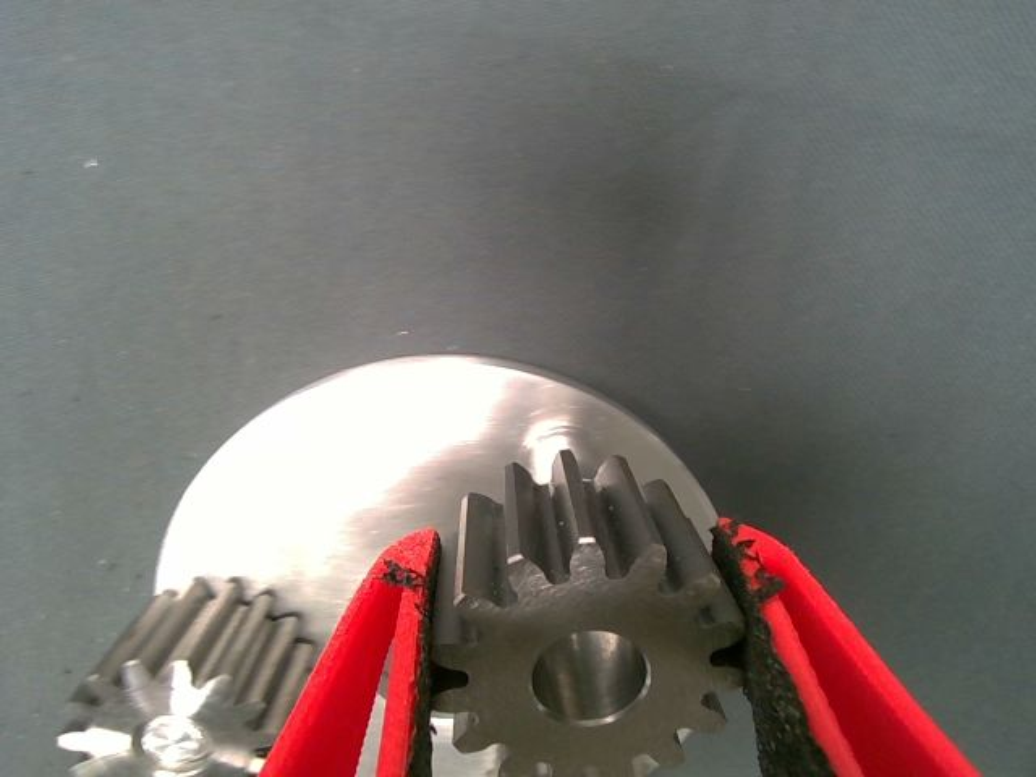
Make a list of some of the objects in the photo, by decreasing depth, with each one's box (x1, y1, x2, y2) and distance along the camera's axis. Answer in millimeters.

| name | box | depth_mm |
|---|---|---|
| round silver metal plate | [155, 356, 715, 777] | 140 |
| silver metal gear | [58, 580, 316, 777] | 121 |
| silver metal gear | [434, 452, 743, 777] | 76 |

